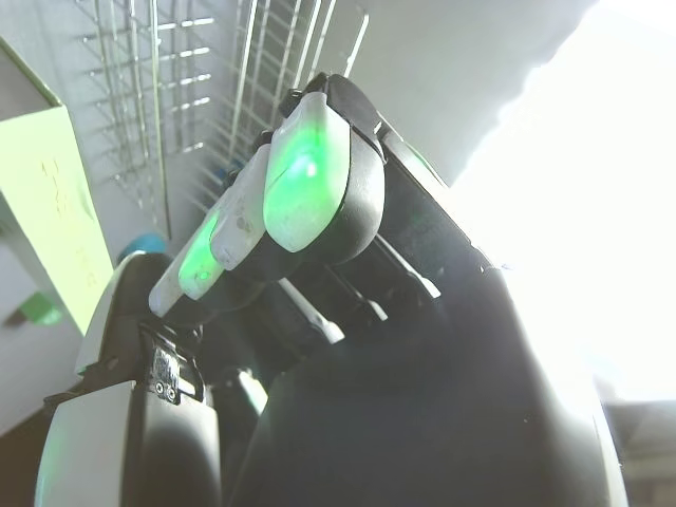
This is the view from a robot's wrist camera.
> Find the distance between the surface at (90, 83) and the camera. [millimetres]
267 mm
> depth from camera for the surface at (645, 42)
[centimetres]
30.0 cm
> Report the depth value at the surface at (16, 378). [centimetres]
50.4 cm
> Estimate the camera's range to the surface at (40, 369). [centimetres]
53.0 cm
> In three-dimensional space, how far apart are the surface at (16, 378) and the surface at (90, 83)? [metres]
0.500 m
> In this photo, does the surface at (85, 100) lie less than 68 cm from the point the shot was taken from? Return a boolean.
true
